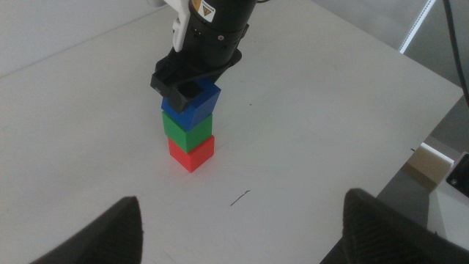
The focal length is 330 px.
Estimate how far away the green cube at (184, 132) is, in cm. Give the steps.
True size ≈ 6.7 cm
Endpoints: (165, 131), (211, 134)
Size in pixels = √((211 - 165)² + (134 - 131)²) = 46 px
Distance = focal length × true size / size in pixels = 330 × 6.7 / 46 = 48.1 cm
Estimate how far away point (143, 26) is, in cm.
75.5
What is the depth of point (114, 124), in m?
0.58
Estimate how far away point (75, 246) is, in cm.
8.4
